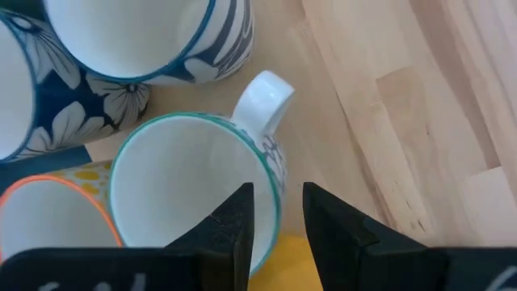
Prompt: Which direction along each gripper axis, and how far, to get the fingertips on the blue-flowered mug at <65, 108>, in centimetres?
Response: In the end effector's own frame, reaching the blue-flowered mug at <65, 108> takes a move of 11.7 cm to the left, 2.5 cm up and 4.7 cm forward.

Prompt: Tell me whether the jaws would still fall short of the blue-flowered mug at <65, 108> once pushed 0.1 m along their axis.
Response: no

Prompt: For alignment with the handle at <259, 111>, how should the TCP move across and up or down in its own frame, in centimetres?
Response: The sideways and vertical offset from the gripper's axis to the handle at <259, 111> is 0.9 cm to the left and 3.0 cm up.

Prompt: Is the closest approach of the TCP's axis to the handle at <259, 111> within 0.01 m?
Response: no

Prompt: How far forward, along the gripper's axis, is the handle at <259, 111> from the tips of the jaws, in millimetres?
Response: 17 mm forward.

